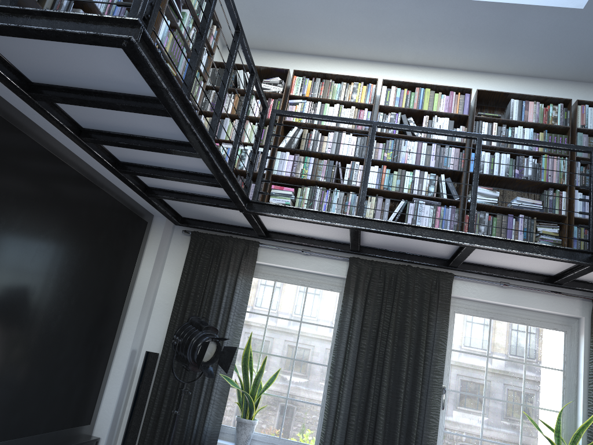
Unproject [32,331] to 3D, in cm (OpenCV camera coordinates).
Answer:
(-171, 84, 333)

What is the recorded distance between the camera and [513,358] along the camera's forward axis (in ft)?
14.8

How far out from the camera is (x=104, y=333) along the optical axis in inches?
168

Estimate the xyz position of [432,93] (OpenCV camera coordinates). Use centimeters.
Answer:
(132, -105, 498)

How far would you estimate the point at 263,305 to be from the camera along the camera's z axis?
4.91 m

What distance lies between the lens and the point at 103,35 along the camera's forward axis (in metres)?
1.99

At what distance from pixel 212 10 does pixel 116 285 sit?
2.58m

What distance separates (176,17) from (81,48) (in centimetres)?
171

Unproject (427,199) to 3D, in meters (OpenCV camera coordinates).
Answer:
(1.19, -0.03, 4.68)

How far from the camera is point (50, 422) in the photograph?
12.1 feet

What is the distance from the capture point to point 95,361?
4.19 metres

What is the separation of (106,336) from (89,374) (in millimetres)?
324

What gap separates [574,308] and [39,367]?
4.28 metres

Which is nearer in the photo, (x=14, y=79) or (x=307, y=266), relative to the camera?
(x=14, y=79)

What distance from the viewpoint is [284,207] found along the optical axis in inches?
160

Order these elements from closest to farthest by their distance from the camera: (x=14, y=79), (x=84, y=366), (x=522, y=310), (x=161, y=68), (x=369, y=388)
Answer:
(x=161, y=68), (x=14, y=79), (x=84, y=366), (x=369, y=388), (x=522, y=310)

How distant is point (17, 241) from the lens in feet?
10.0

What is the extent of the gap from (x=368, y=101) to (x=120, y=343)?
3.23m

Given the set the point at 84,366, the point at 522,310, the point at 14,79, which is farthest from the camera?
the point at 522,310

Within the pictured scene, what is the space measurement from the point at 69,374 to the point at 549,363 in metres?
3.96

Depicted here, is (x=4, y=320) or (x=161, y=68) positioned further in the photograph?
(x=4, y=320)

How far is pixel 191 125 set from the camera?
268 centimetres
